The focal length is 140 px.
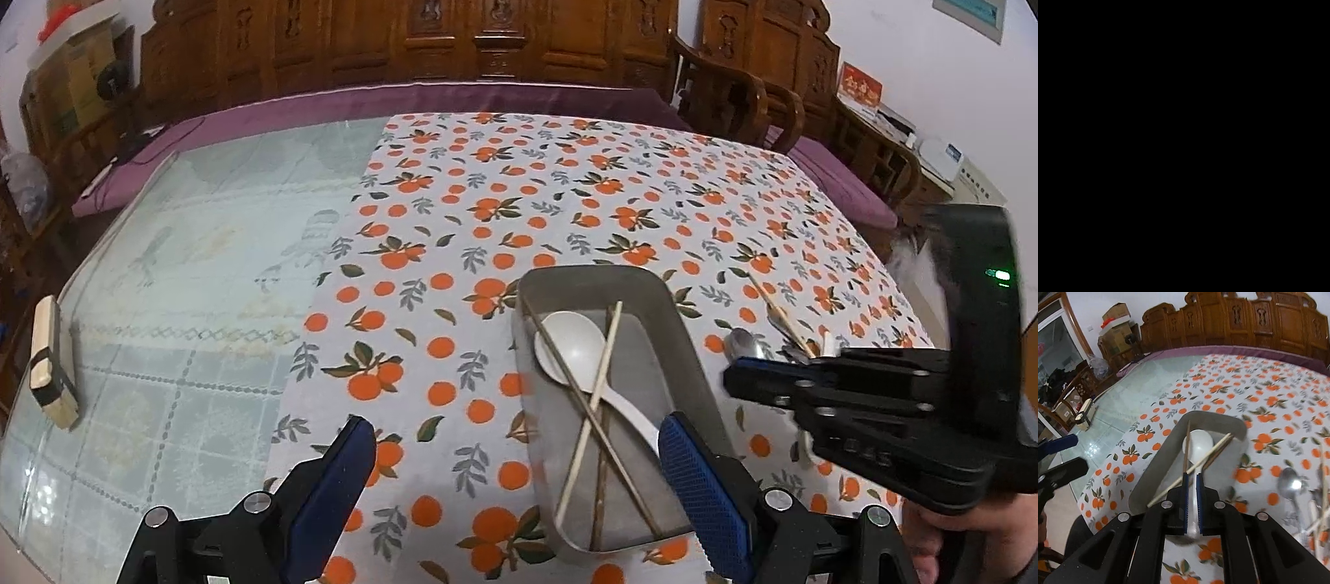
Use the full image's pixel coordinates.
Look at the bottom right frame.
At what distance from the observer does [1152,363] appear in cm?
77.0

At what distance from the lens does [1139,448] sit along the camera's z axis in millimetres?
318

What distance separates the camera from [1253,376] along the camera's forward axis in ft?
1.243

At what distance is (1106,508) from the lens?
239 mm

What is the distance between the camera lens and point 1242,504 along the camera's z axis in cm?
17.8

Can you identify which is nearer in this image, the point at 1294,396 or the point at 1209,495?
the point at 1209,495

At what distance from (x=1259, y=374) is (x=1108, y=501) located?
1.843ft

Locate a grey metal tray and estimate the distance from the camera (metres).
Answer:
(1156, 472), 0.227 metres

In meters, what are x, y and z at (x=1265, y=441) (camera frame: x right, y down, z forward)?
(0.153, 0.006, 0.231)

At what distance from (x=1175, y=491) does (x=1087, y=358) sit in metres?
2.222

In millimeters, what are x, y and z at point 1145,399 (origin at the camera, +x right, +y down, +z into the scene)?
(-139, -141, 478)

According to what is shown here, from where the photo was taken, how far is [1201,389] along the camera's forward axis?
1.305 ft

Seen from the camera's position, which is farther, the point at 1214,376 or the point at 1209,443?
the point at 1214,376

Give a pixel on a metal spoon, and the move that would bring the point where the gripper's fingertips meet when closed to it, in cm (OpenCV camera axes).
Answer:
(1289, 485), offset (16.0, 3.3, 3.7)

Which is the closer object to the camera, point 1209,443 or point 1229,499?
point 1229,499

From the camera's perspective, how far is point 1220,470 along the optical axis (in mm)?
224

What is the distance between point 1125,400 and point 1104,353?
1.651 metres

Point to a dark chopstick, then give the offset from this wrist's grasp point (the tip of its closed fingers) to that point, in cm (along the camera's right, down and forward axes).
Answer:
(1186, 449), offset (-0.3, -2.2, 11.6)

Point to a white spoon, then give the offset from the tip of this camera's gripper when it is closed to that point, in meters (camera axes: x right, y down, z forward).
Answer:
(1197,444), offset (0.016, -0.030, 0.118)

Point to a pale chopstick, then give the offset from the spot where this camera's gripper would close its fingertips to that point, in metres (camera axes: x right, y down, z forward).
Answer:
[1192,467], offset (0.006, 0.008, 0.099)

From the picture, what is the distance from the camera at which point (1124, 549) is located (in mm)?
46

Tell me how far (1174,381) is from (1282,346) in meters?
0.987
